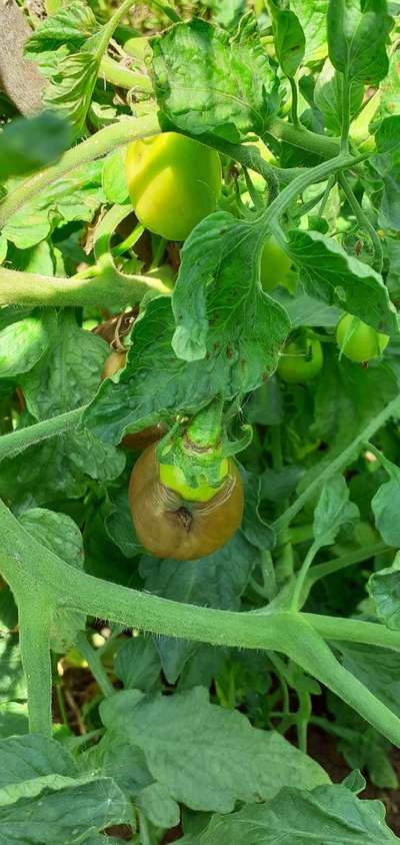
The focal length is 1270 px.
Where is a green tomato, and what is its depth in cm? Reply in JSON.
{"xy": [172, 183], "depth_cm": 55.0}
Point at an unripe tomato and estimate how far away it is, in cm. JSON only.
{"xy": [181, 515], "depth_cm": 59.5}
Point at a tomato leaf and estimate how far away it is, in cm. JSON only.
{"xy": [208, 755], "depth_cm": 66.0}
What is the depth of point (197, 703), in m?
0.676
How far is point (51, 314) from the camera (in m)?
0.640
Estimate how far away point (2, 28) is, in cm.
61.8
